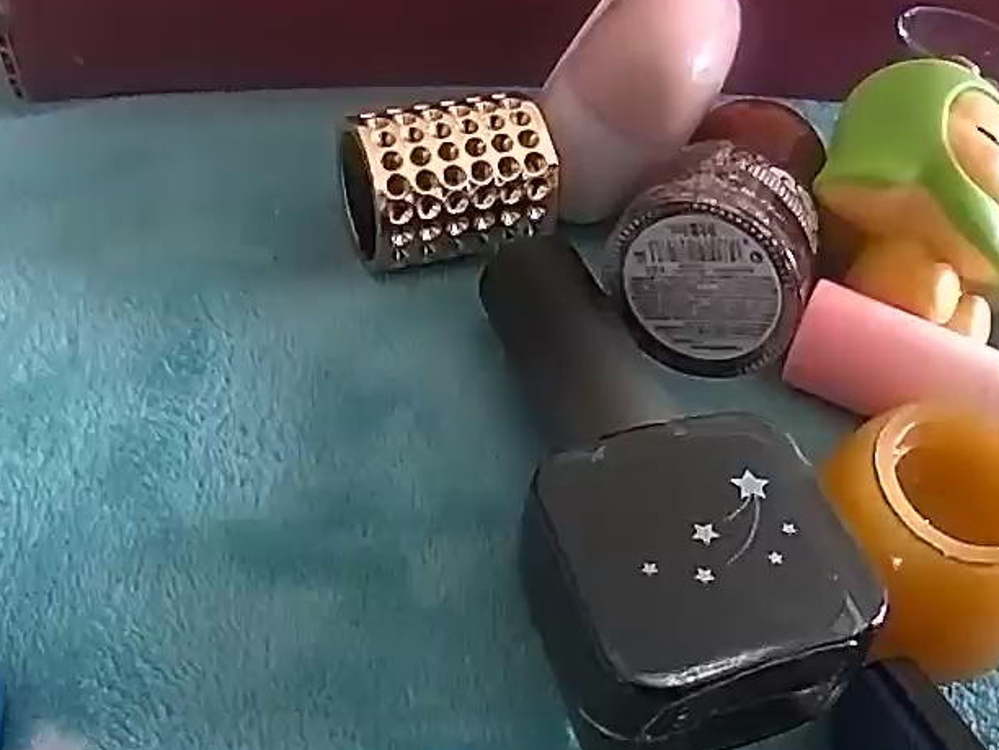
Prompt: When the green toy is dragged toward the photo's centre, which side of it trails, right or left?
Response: Right.

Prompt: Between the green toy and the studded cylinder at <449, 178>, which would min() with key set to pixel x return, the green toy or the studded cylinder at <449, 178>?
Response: The studded cylinder.

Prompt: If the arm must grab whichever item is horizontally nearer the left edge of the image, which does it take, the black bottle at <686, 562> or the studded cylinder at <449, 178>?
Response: The studded cylinder.

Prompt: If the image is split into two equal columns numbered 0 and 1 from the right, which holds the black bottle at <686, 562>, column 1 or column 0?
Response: Column 0.

